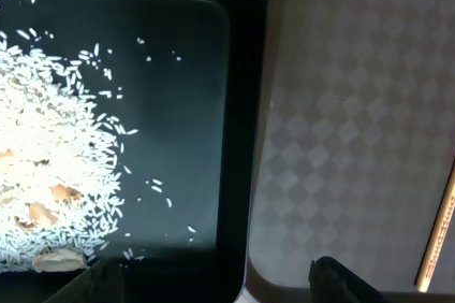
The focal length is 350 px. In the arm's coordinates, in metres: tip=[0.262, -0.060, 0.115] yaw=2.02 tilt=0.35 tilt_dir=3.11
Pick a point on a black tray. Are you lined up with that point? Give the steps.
Black tray: at (184, 2)
Going straight down, the gripper lands at: (179, 178)
Error right in the image ≈ 0.003 m
Error up in the image ≈ 0.102 m
Image right, in the arm's axes = (cos(yaw), sin(yaw)) = (cos(2.02), sin(2.02)) = (-0.434, 0.901)
Image up, in the arm's axes = (-sin(yaw), cos(yaw)) = (-0.901, -0.434)
Move = error right × image right + error up × image up = 0.003 × (-0.434, 0.901) + 0.102 × (-0.901, -0.434) = (-0.093, -0.042) m
New position = tip + move = (0.262, -0.060) + (-0.093, -0.042) = (0.169, -0.102) m
Length of the move = √((-0.093)² + (-0.042)²) = 0.102 m
Lined up (within 0.02 m)? 0.102 ≥ 0.02, so no
